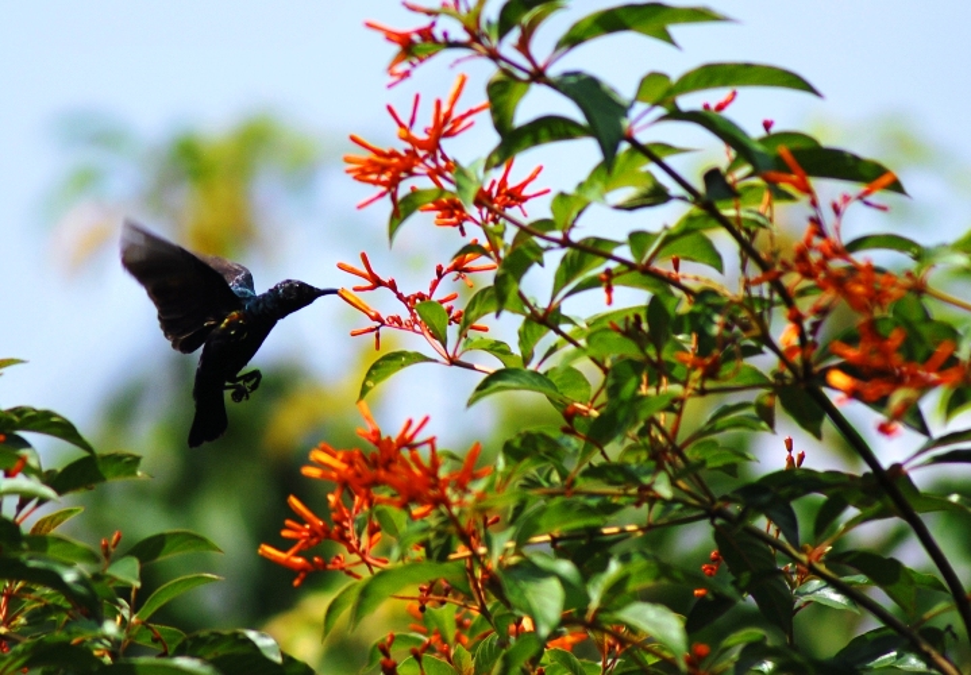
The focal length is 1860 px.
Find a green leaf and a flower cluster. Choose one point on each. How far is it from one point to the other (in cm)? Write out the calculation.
Green leaf: at (736, 78), depth ≈ 89.3 cm
Flower cluster: at (373, 490), depth ≈ 95.5 cm
Offset in the image plane ≈ 27.0 cm
Depth offset = 95.5 − 89.3 = 6.2 cm
Distance = √(offset in the image plane² + depth offset²) = √(27.0² + 6.2²) = 27.7 cm
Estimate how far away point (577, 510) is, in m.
0.886
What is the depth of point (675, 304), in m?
0.911
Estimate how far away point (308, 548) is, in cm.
92.9
